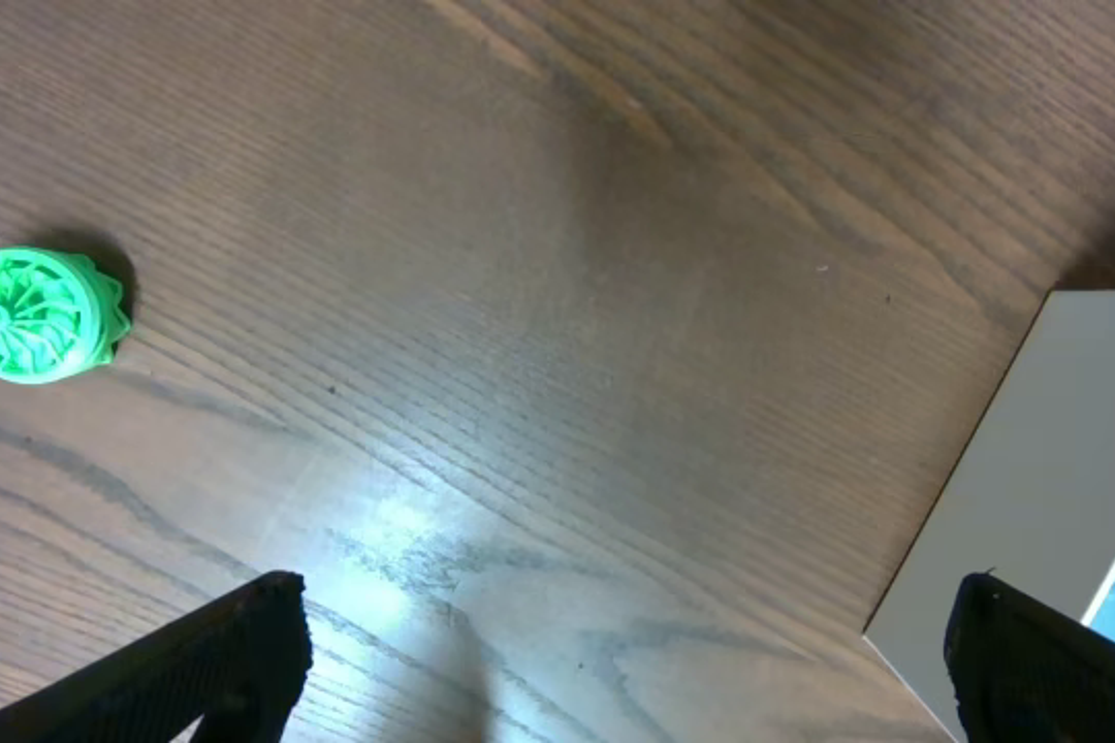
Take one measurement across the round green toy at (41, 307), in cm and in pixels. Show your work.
True span: about 5.1 cm
Opposite edges: (41, 250), (41, 382)
Span in the image = 382 - 250 = 132 px
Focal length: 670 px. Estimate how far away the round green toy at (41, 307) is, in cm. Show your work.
Depth = focal length * true span / span in the image = 670 * 5.1 / 132 = 25.9 cm
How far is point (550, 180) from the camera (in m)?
0.29
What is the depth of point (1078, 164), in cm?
30.3
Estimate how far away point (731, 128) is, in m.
0.29
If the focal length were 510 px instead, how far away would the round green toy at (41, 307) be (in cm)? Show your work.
Depth = focal length * true span / span in the image = 510 * 5.1 / 132 = 19.7 cm
